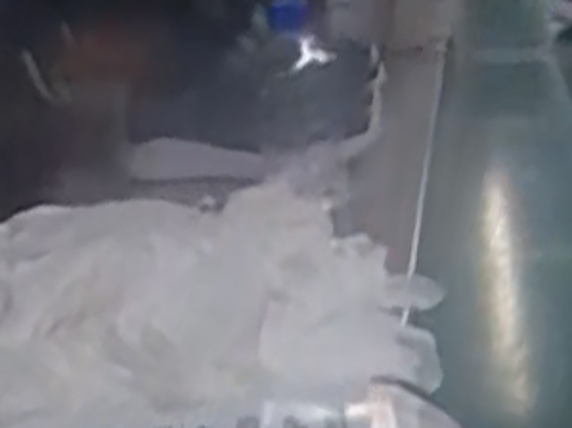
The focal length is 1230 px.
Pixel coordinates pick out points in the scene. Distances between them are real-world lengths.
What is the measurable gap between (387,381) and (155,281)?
179 mm

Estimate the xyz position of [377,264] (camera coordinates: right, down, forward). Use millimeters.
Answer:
(58, 32, 774)

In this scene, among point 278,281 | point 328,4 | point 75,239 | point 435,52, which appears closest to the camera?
point 278,281

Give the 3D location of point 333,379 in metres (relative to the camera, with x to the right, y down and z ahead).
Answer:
(0.024, 0.084, 0.622)

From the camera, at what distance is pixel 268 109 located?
3.429ft

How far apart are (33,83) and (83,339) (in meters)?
2.159

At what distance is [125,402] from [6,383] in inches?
2.62

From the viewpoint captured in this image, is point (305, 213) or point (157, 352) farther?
point (305, 213)

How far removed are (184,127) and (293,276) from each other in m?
0.435

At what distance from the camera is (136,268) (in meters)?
0.765

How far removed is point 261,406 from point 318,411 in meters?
0.046

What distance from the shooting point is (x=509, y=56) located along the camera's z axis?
1.732m

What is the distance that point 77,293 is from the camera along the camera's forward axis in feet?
2.428

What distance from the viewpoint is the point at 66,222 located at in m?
0.850

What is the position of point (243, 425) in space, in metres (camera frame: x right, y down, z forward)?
(-0.020, 0.102, 0.594)

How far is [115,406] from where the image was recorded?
629 mm

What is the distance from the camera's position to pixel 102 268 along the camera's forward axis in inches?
29.86

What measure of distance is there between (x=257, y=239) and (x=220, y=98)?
1.058ft

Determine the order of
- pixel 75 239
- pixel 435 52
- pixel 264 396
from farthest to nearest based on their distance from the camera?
pixel 435 52 > pixel 75 239 > pixel 264 396

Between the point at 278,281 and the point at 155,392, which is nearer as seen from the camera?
the point at 155,392

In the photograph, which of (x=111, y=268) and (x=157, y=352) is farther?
(x=111, y=268)

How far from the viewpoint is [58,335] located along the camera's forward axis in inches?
27.46

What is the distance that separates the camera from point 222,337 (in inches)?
26.66
